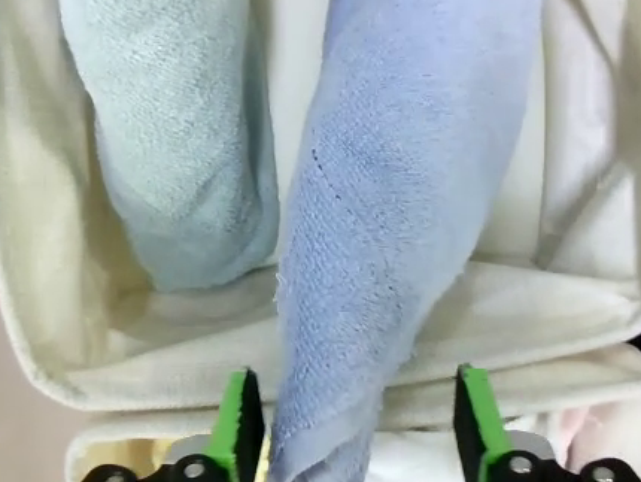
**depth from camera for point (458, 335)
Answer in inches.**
~8.4 in.

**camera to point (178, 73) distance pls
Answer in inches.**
~6.7 in.

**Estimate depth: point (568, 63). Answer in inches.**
~10.6 in.

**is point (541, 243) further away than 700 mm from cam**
No.

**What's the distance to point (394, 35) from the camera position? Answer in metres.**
~0.144 m.

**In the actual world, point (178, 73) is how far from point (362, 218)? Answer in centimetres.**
~8.7 cm.

